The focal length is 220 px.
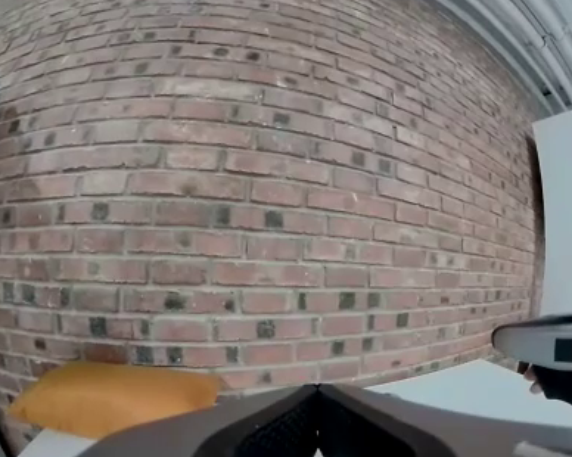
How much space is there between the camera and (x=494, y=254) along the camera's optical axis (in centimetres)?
65.4

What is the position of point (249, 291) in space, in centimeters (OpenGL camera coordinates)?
(-7.8, -12.9, -45.2)

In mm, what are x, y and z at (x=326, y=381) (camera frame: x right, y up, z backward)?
(92, -373, -455)

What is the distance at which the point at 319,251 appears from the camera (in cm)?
49.5

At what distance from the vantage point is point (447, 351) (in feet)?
1.794

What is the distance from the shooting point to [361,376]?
47.4 cm

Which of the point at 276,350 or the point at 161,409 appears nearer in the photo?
the point at 161,409

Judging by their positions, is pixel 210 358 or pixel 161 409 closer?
pixel 161 409

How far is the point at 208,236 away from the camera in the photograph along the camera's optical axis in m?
0.450

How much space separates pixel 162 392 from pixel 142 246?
278mm

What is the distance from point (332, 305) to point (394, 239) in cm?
24.4

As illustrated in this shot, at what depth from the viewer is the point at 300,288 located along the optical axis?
474 millimetres

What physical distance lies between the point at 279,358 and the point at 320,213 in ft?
1.137

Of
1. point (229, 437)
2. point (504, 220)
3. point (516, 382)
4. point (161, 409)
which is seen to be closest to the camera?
point (229, 437)

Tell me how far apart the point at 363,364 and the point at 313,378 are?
0.142 meters

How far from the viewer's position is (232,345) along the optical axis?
427mm

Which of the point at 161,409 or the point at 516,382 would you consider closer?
the point at 161,409

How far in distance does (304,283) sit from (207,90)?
0.498 meters

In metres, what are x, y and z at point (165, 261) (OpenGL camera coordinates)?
(-0.242, -0.059, -0.427)

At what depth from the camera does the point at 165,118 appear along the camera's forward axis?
1.531 ft

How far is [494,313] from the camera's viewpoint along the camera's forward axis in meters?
0.627

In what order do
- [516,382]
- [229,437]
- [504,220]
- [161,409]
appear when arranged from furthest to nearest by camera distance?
1. [504,220]
2. [516,382]
3. [161,409]
4. [229,437]

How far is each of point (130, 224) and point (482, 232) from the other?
1061 millimetres
